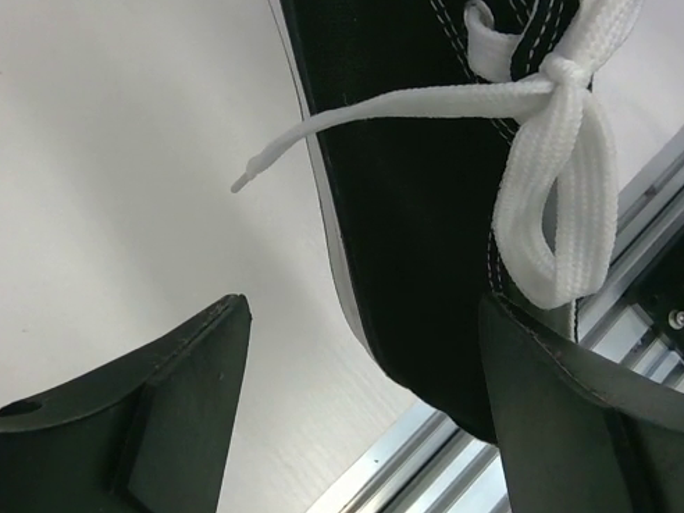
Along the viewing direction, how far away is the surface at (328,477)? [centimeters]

Looking through the camera, the surface at (328,477) is about 32.2 centimeters away.

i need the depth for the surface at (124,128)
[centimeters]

The camera is separated from the surface at (124,128) by 32.7 centimeters.

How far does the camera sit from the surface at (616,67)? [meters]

In camera coordinates, the surface at (616,67) has a depth of 0.396 meters.

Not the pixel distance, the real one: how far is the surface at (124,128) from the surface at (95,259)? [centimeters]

The real-world distance between the surface at (124,128) and the surface at (95,259) is approximately 8.0 centimeters.

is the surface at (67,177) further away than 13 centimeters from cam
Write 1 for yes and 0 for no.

1

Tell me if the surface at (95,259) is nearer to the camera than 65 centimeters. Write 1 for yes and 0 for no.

1

